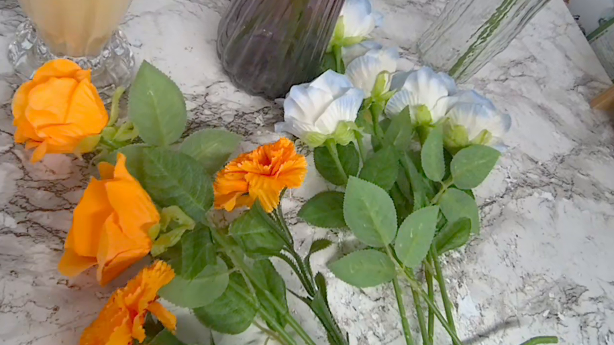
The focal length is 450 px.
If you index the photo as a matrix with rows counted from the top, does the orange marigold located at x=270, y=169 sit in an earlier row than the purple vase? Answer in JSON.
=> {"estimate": "no"}
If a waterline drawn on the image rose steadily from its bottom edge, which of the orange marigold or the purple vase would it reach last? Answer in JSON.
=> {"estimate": "the purple vase"}
